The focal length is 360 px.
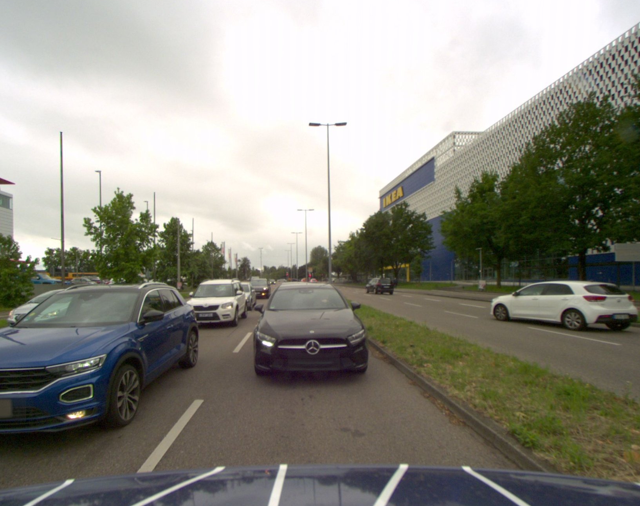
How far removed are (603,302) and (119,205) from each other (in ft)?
113

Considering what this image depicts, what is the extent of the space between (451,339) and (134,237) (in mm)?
30952

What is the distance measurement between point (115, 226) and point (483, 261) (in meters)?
41.8

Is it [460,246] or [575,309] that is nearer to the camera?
[575,309]

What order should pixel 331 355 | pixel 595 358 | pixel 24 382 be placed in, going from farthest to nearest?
pixel 595 358, pixel 331 355, pixel 24 382

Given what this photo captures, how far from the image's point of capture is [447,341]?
26.5 ft

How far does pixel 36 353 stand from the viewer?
325cm

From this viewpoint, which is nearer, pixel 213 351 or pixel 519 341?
pixel 213 351

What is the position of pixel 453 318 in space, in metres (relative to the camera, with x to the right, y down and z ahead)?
(5.28, 2.71, 14.87)

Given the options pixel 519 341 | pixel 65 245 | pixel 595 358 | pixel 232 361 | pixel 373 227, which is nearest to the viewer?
pixel 232 361

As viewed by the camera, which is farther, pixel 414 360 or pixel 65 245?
pixel 65 245

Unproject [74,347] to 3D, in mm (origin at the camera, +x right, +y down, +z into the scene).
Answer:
(-2607, 994, 3432)

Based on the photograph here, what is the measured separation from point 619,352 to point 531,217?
1074 inches

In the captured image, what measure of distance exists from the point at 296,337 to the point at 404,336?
477cm

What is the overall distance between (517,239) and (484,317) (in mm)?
26054

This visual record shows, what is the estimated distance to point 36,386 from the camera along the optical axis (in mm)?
2748

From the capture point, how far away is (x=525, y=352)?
7.89m

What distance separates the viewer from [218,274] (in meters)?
74.3

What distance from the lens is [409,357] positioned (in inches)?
258

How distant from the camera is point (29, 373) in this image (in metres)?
2.87

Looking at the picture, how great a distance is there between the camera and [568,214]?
33154mm

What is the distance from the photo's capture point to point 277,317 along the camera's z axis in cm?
640

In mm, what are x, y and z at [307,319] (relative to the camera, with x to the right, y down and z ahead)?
(-254, 1124, 5837)
